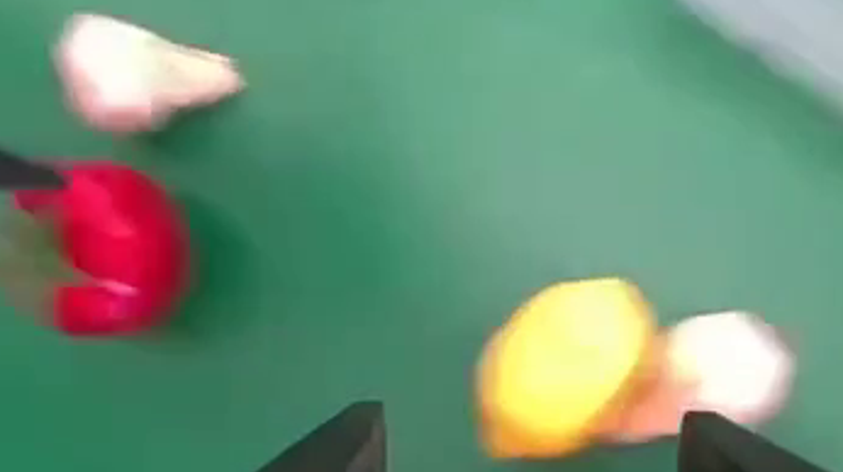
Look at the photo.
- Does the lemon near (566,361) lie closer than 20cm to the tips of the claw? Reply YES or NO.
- YES
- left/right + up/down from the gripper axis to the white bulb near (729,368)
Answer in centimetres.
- right: 7.3cm; down: 5.2cm
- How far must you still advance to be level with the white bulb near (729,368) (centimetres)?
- about 13.2cm
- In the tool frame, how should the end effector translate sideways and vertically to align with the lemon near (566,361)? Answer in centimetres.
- right: 2.1cm; down: 4.9cm
